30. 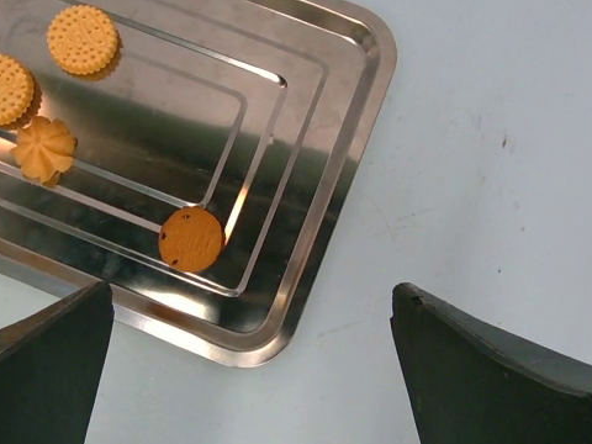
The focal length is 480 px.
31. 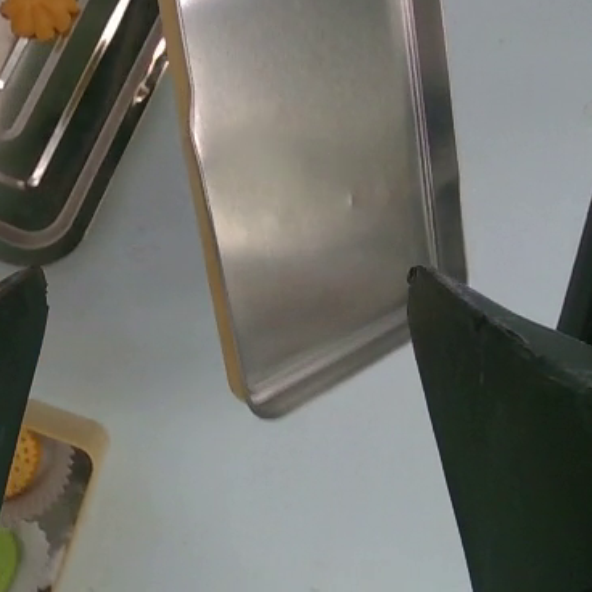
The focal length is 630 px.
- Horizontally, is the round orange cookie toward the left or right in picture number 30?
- left
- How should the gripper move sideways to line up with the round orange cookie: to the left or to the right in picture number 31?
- left
